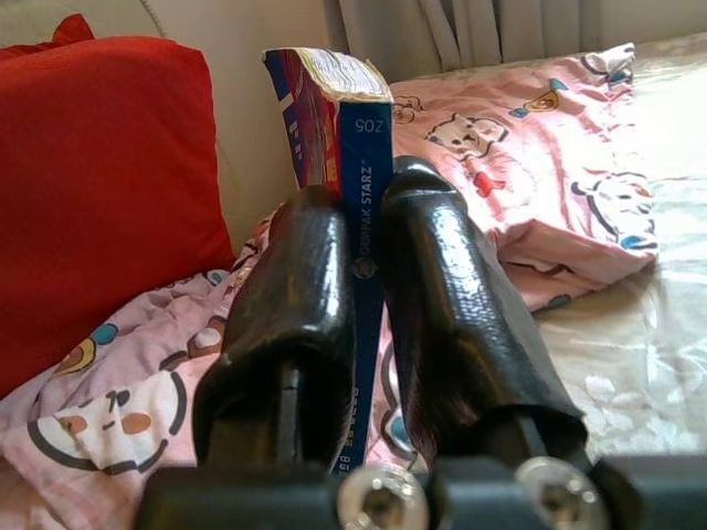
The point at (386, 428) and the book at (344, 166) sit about forty-four centimetres from each other.
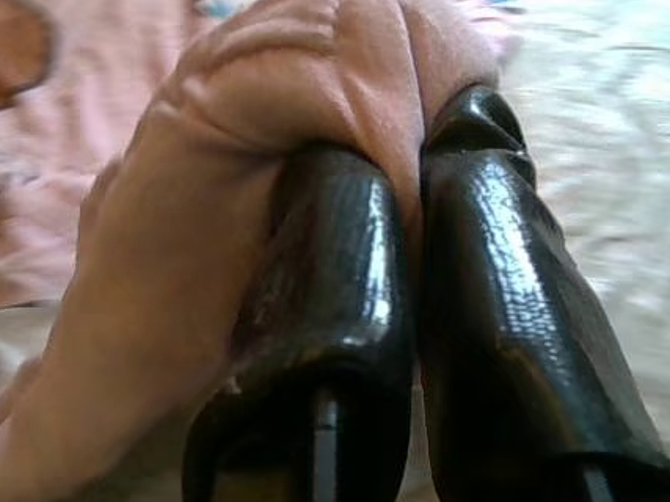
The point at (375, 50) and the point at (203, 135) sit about three centimetres from each other.
